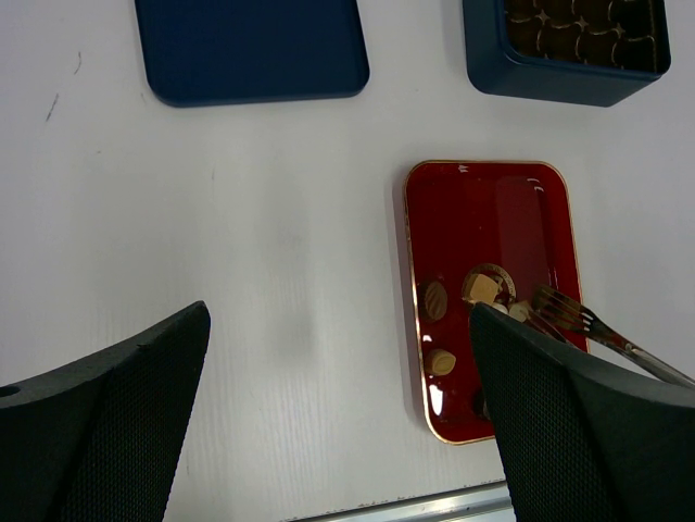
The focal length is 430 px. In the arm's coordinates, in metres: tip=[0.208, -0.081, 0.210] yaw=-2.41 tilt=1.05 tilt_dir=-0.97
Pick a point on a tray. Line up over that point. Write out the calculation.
Tray: pixel (479, 216)
Where the gripper would land: (284, 324)
Error right in the picture ≈ 0.176 m
Error up in the picture ≈ 0.097 m
Picture right, in the arm's axes = (cos(yaw), sin(yaw)) = (cos(-2.41), sin(-2.41)) = (-0.744, -0.668)
Picture up, in the arm's axes = (-sin(yaw), cos(yaw)) = (0.668, -0.744)
Move = error right · picture right + error up · picture up = 0.176 · (-0.744, -0.668) + 0.097 · (0.668, -0.744) = (-0.066, -0.190) m
New position = tip + move = (0.208, -0.081) + (-0.066, -0.190) = (0.142, -0.271) m
Length of the move = √((-0.066)² + (-0.190)²) = 0.201 m
Lined up before moving (within 0.02 m)? 0.201 ≥ 0.02, so no
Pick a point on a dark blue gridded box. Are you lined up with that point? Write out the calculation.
Dark blue gridded box: pixel (572, 51)
Where the gripper would land: (284, 324)
Error right in the picture ≈ 0.255 m
Error up in the picture ≈ 0.250 m
Picture right, in the arm's axes = (cos(yaw), sin(yaw)) = (cos(-2.41), sin(-2.41)) = (-0.744, -0.668)
Picture up, in the arm's axes = (-sin(yaw), cos(yaw)) = (0.668, -0.744)
Move = error right · picture right + error up · picture up = 0.255 · (-0.744, -0.668) + 0.250 · (0.668, -0.744) = (-0.023, -0.356) m
New position = tip + move = (0.208, -0.081) + (-0.023, -0.356) = (0.185, -0.437) m
Length of the move = √((-0.023)² + (-0.356)²) = 0.357 m
Lined up (within 0.02 m)? 0.357 ≥ 0.02, so no
